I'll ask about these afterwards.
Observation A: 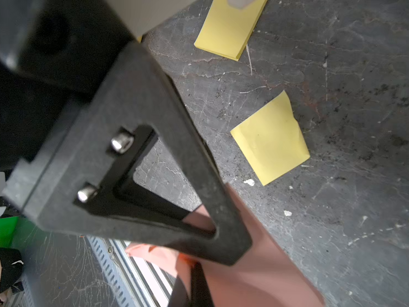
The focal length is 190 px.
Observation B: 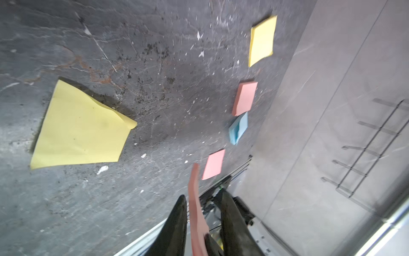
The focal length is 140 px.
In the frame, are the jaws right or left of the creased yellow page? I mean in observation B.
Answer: Right.
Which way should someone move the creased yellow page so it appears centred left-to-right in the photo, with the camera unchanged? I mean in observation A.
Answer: Left.
